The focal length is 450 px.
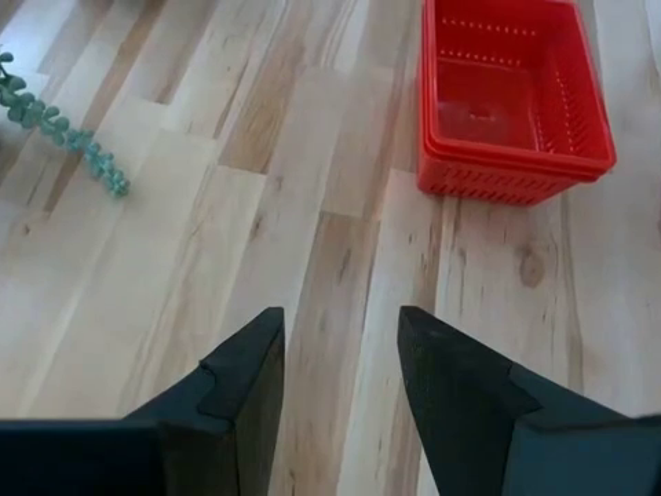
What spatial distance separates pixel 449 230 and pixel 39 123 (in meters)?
0.30

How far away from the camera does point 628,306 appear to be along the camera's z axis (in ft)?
1.03

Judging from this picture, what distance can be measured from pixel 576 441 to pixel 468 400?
0.93 inches

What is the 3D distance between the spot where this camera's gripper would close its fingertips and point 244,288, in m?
0.19

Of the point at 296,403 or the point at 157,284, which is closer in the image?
the point at 296,403

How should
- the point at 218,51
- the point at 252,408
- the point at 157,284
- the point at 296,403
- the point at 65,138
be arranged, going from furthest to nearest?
the point at 218,51
the point at 65,138
the point at 157,284
the point at 296,403
the point at 252,408

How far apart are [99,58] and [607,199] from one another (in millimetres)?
419

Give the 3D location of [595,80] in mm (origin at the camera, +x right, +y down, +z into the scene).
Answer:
(176, -112, 305)

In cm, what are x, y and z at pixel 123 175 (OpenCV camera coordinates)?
(-14.7, -5.1, 30.8)

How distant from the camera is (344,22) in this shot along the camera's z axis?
406 millimetres

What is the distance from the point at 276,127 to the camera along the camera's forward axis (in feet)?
1.13

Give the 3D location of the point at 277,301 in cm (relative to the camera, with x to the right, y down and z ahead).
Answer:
(-3.4, 3.4, 28.5)

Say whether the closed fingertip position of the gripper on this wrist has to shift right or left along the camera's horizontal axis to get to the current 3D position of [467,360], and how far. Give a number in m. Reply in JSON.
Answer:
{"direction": "right", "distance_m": 0.019}

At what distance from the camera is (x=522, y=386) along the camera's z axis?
68mm

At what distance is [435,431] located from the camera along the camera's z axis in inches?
3.33

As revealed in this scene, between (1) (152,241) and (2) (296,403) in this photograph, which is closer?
(2) (296,403)

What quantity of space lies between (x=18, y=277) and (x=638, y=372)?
40.0cm

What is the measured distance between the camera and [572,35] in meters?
0.34

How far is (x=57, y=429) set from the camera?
3.4cm

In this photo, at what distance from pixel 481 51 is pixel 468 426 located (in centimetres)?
38.8

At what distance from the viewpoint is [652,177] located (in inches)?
14.48

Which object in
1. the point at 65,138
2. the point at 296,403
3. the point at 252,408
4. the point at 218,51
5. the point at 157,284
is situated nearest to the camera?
the point at 252,408

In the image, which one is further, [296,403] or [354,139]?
[354,139]

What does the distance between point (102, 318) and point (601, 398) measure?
0.31 m

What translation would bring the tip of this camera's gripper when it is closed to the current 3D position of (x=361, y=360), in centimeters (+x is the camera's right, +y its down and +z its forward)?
(1.5, 4.9, 16.6)

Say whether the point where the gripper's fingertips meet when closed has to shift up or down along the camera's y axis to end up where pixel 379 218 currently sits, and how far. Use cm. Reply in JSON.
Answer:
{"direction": "up", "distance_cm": 4.1}

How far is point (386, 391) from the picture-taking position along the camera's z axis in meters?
0.27
